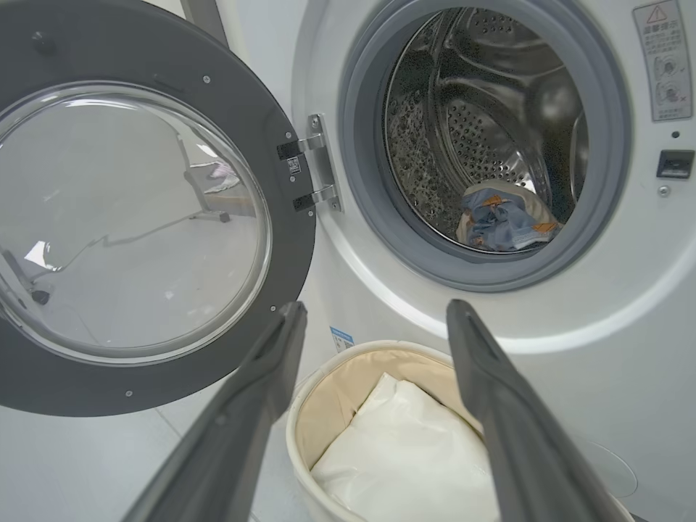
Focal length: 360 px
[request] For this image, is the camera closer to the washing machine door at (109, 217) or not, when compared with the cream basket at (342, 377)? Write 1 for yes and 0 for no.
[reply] 1
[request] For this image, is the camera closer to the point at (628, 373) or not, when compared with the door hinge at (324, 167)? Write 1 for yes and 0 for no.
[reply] 1
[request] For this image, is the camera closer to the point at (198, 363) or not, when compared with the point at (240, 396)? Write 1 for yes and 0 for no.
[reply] 0
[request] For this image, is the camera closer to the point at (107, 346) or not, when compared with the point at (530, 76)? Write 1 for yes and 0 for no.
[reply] 1
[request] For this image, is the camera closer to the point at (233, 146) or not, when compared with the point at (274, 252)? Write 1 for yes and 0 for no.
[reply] 1
